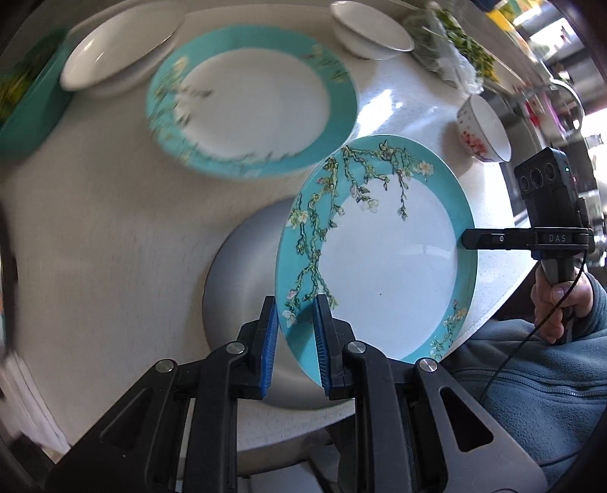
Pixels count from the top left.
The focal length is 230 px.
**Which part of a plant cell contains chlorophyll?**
Chlorophyll is found in the chloroplasts.

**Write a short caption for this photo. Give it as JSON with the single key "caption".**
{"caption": "Grippers handling a floral plate above a kitchen counter"}

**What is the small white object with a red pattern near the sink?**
It is a small bowl or cup.

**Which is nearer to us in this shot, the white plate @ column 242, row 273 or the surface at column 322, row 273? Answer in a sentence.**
The surface at column 322, row 273 is closest.

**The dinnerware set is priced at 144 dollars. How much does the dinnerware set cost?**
144 dollars

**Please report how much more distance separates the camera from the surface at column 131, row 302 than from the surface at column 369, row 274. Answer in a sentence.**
Depth difference is 5.1 centimetres.

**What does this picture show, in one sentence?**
A wide-angle view of a kitchen counter with plates and bowls on it, where black grippers are at a floral-patterned plate and a person's hand is holding one of the devices.

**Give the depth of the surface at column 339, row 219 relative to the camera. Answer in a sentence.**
The camera is 14.1 centimetres from the surface at column 339, row 219.

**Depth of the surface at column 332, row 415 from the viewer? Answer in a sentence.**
It's roughly 24.9 centimetres from the lens.

